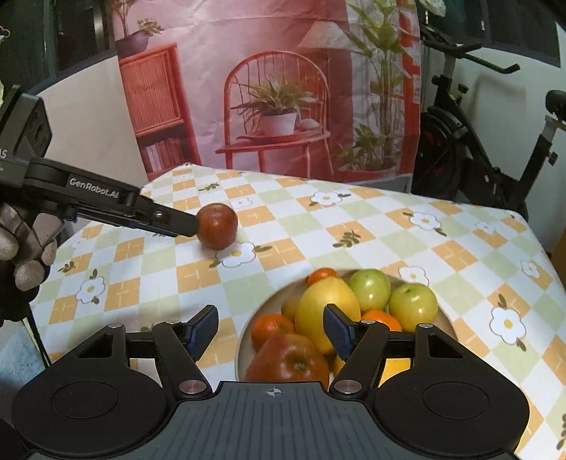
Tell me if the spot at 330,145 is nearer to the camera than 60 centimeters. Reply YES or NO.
NO

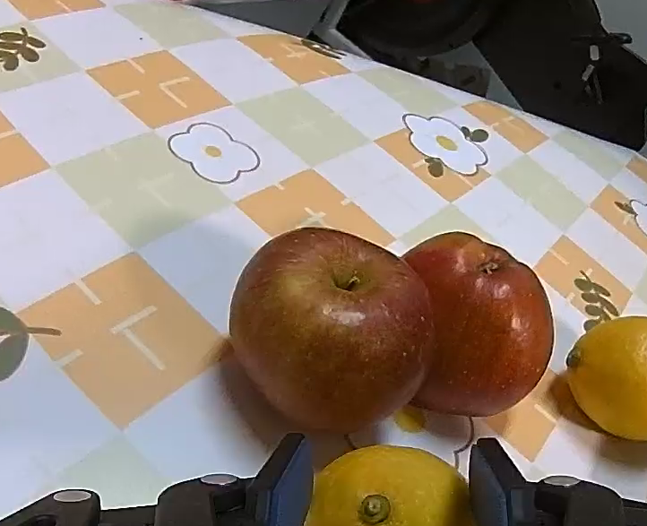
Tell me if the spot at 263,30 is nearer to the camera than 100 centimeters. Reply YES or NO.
YES

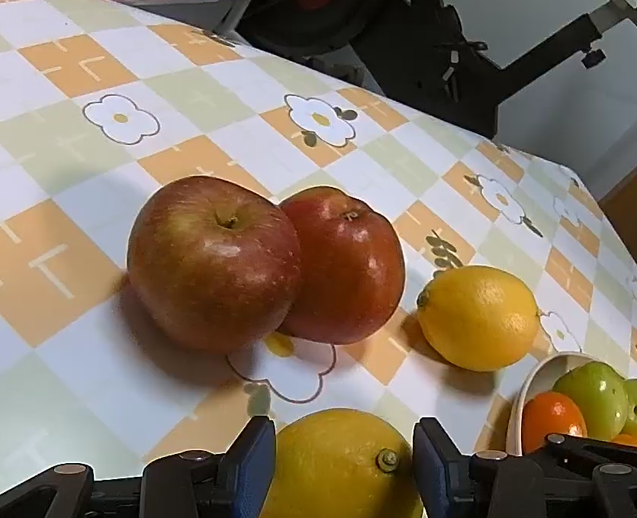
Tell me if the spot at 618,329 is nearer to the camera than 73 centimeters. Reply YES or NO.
YES

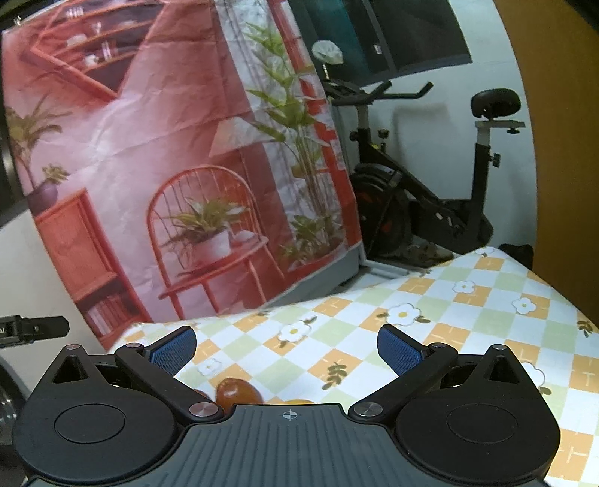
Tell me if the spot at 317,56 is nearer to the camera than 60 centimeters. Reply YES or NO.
NO

